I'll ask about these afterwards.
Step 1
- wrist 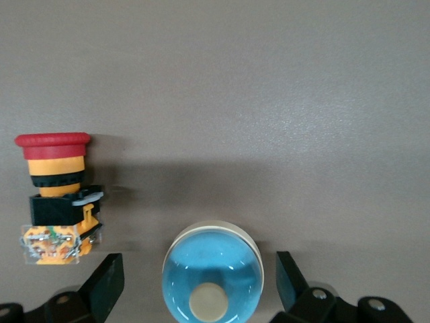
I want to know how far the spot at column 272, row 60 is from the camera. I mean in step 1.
16.4 centimeters
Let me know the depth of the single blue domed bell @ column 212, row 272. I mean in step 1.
13.9 centimeters
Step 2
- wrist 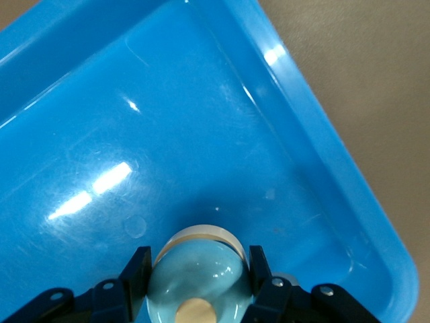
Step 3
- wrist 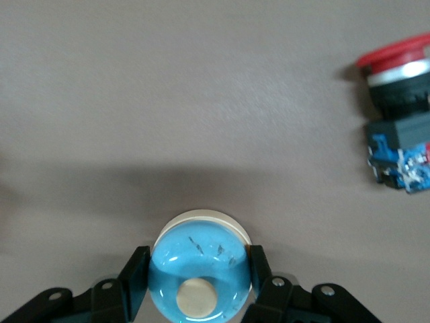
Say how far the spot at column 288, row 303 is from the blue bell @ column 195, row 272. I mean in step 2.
4.8 centimeters
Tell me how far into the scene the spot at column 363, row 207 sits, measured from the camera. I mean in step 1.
16.3 centimeters
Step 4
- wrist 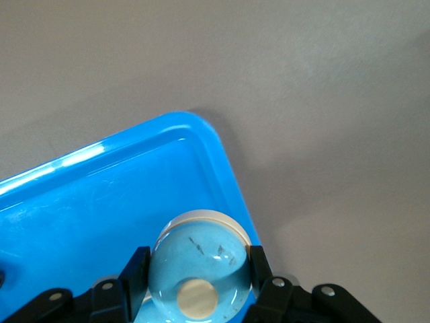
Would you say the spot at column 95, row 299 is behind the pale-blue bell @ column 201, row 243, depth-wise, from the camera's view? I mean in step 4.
no
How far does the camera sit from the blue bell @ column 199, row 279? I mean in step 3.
12.5 centimeters
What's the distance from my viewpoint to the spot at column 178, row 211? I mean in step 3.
16.5 centimeters
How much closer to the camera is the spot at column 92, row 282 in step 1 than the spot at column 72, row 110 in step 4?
13.2 centimeters
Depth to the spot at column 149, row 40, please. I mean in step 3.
15.6 centimeters
